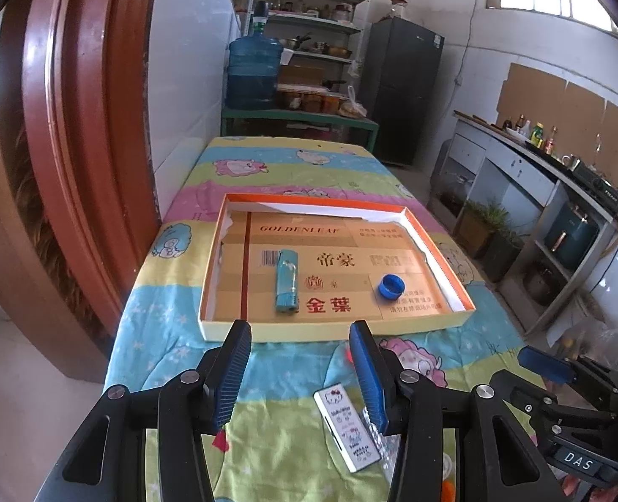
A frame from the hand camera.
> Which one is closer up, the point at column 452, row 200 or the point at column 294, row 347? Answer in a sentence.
From the camera's viewpoint, the closer of the point at column 452, row 200 and the point at column 294, row 347 is the point at column 294, row 347.
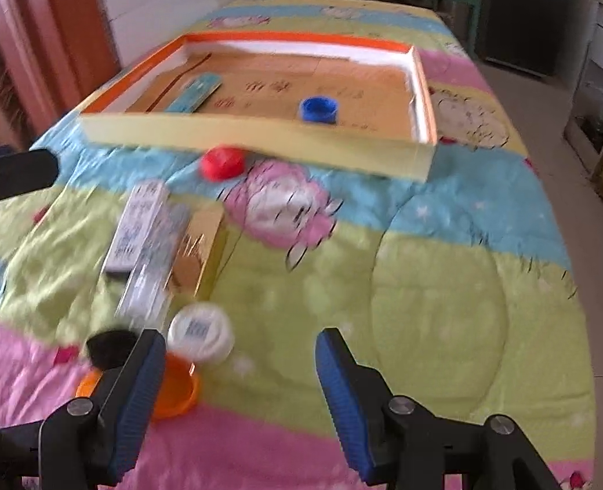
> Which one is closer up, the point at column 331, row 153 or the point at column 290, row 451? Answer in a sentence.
From the camera's viewpoint, the closer of the point at column 331, row 153 and the point at column 290, row 451 is the point at column 290, row 451.
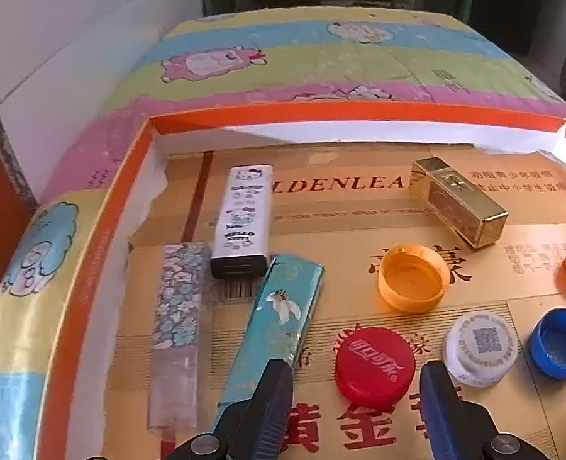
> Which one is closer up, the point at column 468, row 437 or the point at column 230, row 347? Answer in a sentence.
From the camera's viewpoint, the closer of the point at column 468, row 437 and the point at column 230, row 347 is the point at column 468, row 437.
